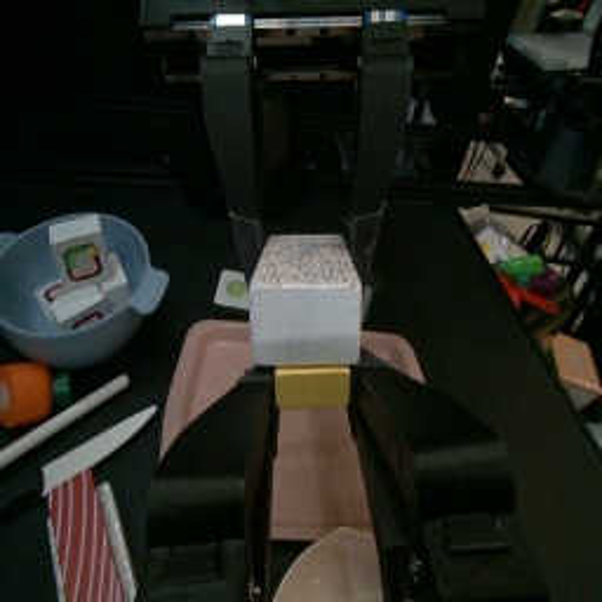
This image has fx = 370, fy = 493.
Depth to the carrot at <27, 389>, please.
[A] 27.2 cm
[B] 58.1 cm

A

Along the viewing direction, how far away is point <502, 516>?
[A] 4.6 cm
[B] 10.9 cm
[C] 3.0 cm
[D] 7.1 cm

D

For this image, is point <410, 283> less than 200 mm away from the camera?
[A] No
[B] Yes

A

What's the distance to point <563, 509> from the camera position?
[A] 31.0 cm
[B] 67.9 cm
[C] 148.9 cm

A

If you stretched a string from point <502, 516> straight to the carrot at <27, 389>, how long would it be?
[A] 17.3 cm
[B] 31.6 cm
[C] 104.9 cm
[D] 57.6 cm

B

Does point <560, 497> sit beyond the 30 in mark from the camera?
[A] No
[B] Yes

A

